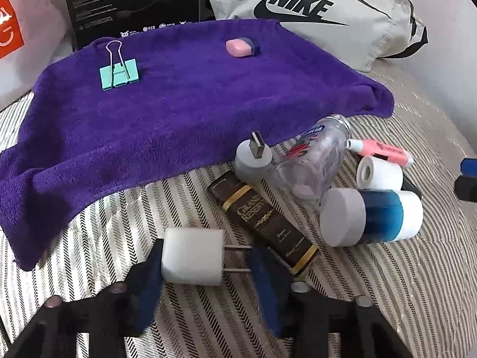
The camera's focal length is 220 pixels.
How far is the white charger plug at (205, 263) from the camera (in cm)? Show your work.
Actual span ≈ 2.8 cm
Opposite edges: (204, 286), (207, 228)
Apparent span = √((207 − 204)² + (286 − 228)²) = 58 px
Depth = focal length × actual span ÷ apparent span = 220 × 2.8 ÷ 58 = 10.6 cm
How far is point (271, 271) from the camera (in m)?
0.087
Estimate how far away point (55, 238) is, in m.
0.127
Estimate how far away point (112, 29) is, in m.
0.266
